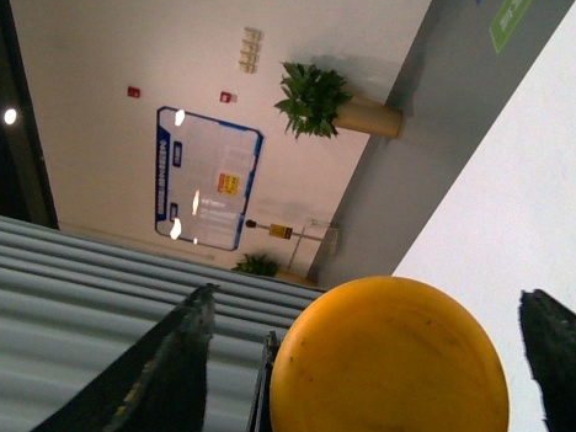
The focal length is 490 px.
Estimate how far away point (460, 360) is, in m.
0.080
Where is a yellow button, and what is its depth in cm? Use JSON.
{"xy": [387, 383], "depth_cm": 7.8}
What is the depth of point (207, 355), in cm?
7.2
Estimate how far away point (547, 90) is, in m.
0.494
